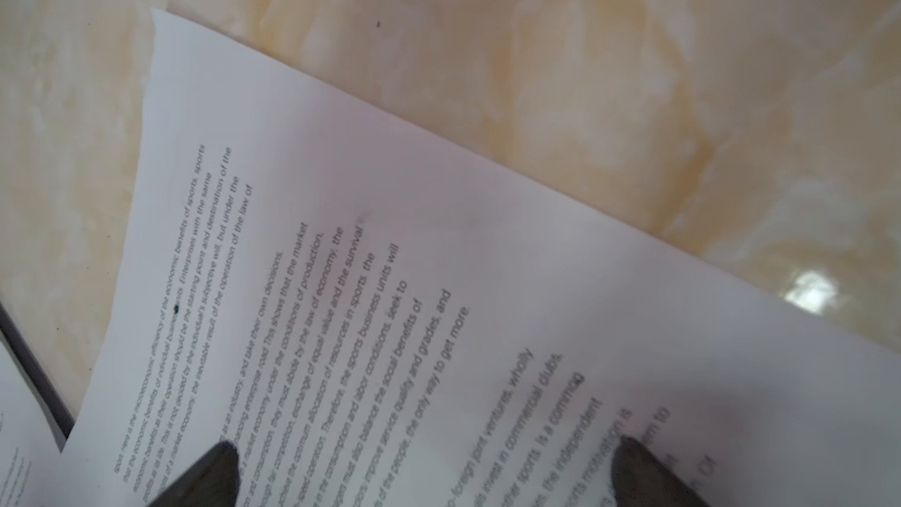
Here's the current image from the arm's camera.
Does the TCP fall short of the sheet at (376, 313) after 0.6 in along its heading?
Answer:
Yes.
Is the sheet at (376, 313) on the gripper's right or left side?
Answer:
Left.
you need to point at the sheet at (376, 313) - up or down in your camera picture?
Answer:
Up.
